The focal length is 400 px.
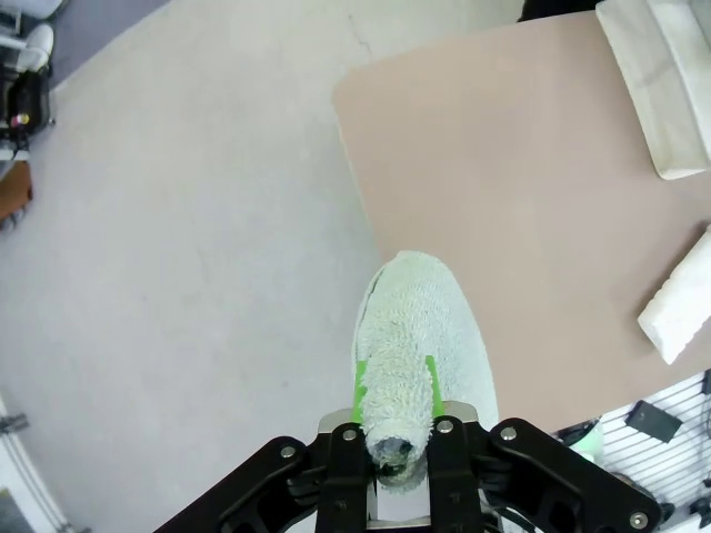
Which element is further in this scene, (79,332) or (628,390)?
(79,332)

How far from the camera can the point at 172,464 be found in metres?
1.729

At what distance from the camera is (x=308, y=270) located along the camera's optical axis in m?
1.455

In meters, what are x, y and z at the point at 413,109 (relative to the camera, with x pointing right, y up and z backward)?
(0.089, 0.222, -0.506)

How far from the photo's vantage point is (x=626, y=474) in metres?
0.660

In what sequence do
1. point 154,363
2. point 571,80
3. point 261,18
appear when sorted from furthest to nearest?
point 154,363 → point 261,18 → point 571,80

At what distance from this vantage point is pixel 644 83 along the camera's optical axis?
38.8cm

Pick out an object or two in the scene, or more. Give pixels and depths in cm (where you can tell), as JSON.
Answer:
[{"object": "pale teal cone-folded terry towel", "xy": [417, 334]}, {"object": "brown table", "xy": [521, 168], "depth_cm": 51.1}]

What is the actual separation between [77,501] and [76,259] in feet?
5.368

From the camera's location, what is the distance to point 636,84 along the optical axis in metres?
0.404

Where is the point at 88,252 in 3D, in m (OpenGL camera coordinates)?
(-1.161, 0.101, -1.552)

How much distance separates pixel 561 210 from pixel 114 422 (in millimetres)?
2077

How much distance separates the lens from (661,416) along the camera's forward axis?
1.968 ft

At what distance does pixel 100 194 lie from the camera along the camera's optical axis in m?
1.496

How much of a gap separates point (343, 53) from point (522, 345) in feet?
3.999

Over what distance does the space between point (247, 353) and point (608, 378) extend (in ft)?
4.247

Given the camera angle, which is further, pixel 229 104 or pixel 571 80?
pixel 229 104

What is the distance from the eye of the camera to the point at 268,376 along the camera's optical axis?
154.5cm
